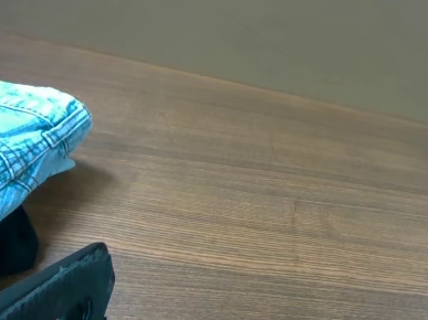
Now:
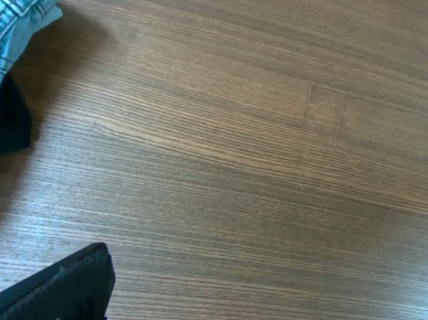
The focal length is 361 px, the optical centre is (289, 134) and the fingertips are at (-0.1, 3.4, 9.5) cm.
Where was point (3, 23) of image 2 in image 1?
[39, 150]
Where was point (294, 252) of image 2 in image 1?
out of view
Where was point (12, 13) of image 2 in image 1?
[46, 144]
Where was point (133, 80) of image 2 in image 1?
[134, 208]
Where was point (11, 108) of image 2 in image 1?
[24, 229]
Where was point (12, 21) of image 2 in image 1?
[45, 150]
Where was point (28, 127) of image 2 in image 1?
[35, 249]
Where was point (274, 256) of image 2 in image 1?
out of view
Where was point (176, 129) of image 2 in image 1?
[176, 243]
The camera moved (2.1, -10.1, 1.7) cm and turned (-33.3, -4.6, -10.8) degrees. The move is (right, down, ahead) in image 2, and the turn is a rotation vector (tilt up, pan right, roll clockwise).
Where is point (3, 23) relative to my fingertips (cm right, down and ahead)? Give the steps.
Same point in image 1: (39, 150)
Lens distortion: small
With the camera's turn undone = (39, 150) rotated by (33.3, 4.6, 10.8) degrees = (59, -130)
Parallax in y = -130 - 23 = -153 px
Pixels from centre = -130 - 134 = -264 px
Depth = (focal length × move down - pixels from centre × move ahead) / parallax = (361 × (-10.1) - (-264) × 1.7) / (-153) = (-3646.1 - (-448.8)) / (-153) = -3197.3 / (-153) = 20.9 cm
Right of the camera ≈ -16.8 cm
Down from the camera ≈ -6.5 cm
From the fingertips = (right, down, depth) - fingertips = (-16.8, -6.5, 20.9) - (-0.1, 3.4, 9.5) = (-16.7, -9.9, 11.4) cm
Between the fingers? no
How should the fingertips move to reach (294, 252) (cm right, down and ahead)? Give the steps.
Same point in image 1: out of view, so can't triangulate
Depth by eye ≈ 27.9 cm
Right of the camera = (x - centre x) × depth / focal length = (294 - 289) × 27.9 / 361 = 0.4 cm
Down from the camera = (y - centre y) × depth / focal length = (252 - 134) × 27.9 / 361 = 9.1 cm
From the fingertips = (right, down, depth) - fingertips = (0.4, 9.1, 27.9) - (-0.1, 3.4, 9.5) = (0.5, 5.7, 18.4) cm
Between the fingers? no
